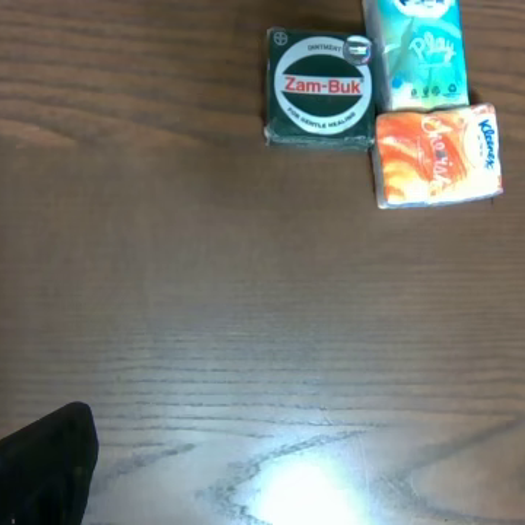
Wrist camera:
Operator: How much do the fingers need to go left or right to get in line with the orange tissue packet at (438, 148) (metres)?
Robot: right: 0.066 metres
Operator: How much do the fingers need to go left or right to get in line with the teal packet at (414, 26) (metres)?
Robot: right: 0.052 metres
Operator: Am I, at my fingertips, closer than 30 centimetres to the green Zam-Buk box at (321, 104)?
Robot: yes
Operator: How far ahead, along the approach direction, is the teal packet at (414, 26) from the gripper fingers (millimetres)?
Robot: 228 millimetres
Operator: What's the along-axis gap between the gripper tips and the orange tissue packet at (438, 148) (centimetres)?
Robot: 20.4 centimetres
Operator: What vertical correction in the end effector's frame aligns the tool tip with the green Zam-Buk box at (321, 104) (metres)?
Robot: up: 0.035 metres
